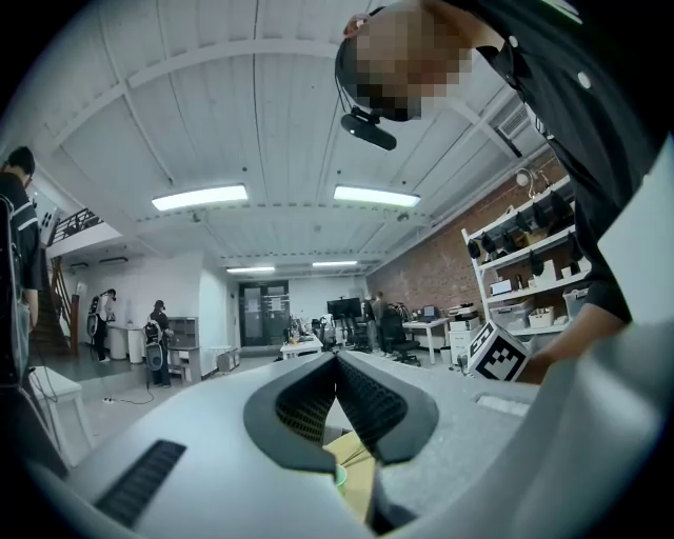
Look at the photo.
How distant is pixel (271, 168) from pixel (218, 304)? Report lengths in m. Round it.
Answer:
They're about 3.69 m apart.
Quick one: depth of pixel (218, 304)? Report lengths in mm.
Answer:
Pixel (218, 304) sits about 3622 mm away.
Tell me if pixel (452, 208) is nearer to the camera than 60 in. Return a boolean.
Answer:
false
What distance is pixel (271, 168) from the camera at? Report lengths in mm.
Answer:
The camera is 1677 mm from pixel (271, 168).
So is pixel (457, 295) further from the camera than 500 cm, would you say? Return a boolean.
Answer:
false
